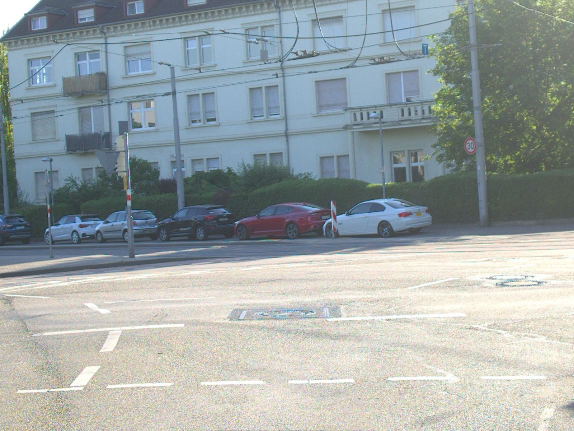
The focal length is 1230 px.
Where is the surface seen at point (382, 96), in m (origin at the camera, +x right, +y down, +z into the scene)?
(5.39, -6.63, 69.08)

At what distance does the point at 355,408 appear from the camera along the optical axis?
8.39m

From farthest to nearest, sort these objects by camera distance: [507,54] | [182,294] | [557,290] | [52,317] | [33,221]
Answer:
[33,221] > [507,54] > [182,294] > [557,290] > [52,317]

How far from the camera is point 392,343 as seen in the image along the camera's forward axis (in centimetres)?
1157

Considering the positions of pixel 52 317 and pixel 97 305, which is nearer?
pixel 52 317

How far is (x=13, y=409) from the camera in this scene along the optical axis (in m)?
8.72

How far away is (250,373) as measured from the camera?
391 inches

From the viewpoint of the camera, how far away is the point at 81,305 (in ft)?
53.2

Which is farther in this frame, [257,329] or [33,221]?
[33,221]

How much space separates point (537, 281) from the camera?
17103 millimetres

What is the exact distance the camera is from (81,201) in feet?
223

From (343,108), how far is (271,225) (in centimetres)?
2172

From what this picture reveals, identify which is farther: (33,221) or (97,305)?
(33,221)

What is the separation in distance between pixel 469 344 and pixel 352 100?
5927 centimetres

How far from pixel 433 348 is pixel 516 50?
124 ft

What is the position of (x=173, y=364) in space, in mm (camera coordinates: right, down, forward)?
(-982, 1270, 10591)

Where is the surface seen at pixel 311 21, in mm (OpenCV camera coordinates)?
(1426, -11158, 71028)

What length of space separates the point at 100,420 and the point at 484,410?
2.58 metres

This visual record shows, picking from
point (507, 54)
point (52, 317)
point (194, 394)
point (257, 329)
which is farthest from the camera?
point (507, 54)

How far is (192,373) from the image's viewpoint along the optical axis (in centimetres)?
1002

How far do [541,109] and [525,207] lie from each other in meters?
5.11

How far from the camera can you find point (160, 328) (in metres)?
13.1

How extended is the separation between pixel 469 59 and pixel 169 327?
4065cm
